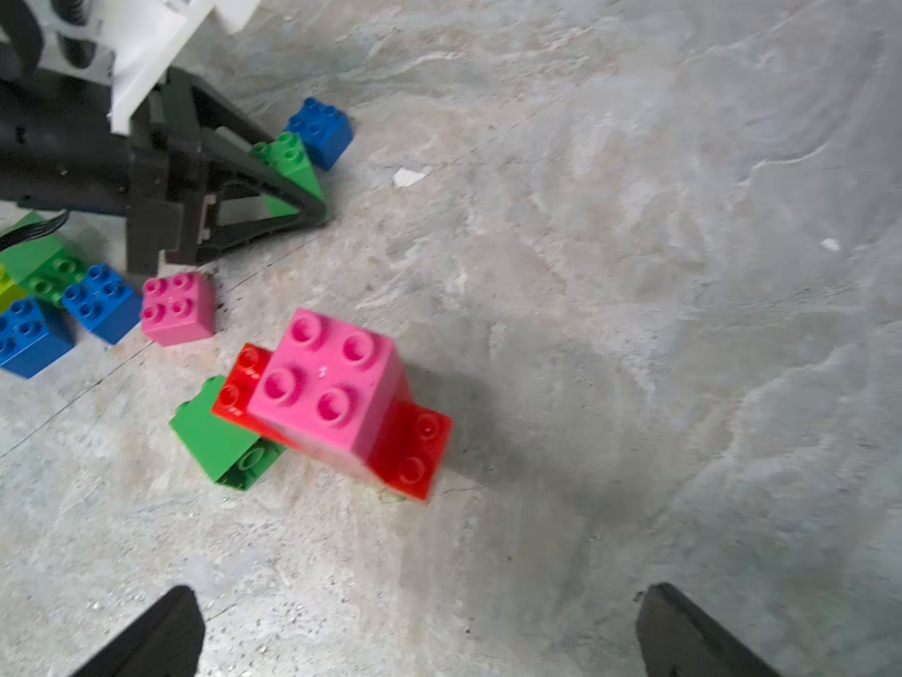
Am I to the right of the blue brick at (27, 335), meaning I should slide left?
Yep.
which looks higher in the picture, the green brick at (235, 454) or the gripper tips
The green brick at (235, 454).
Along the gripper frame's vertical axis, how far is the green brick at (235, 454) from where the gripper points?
Down 0.041 metres.
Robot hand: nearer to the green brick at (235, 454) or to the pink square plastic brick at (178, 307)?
The green brick.
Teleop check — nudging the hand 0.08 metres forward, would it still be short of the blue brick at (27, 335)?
Yep.
